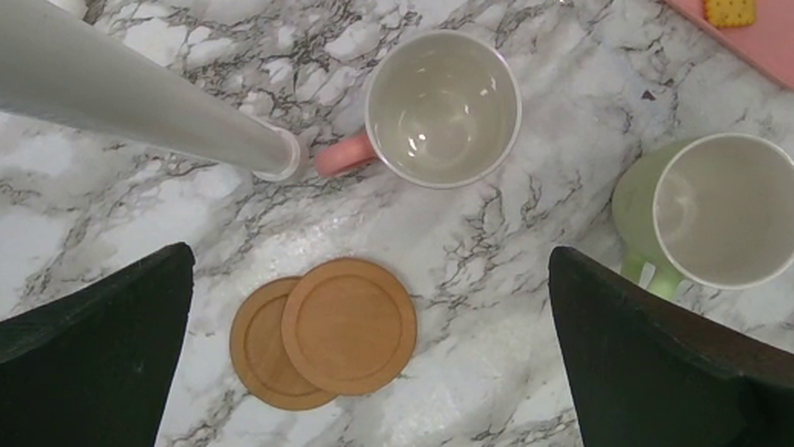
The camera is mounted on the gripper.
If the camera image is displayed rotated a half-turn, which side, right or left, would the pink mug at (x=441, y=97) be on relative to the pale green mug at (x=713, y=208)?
right
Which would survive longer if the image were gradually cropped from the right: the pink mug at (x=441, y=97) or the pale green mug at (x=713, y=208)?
the pink mug
